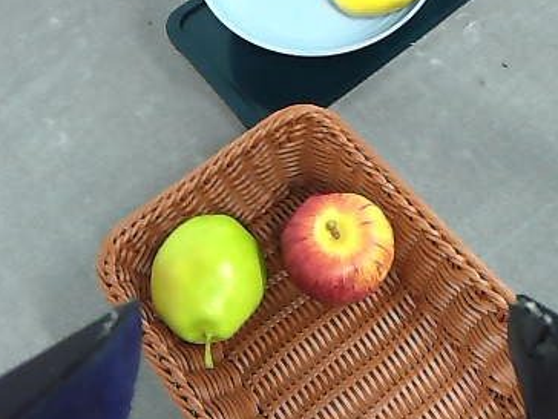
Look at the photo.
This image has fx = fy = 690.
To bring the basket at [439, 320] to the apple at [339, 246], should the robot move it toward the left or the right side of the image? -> Left
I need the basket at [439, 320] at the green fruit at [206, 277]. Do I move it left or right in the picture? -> Left
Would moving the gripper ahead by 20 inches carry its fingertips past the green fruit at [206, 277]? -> Yes
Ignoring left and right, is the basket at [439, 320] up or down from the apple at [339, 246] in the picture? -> Down
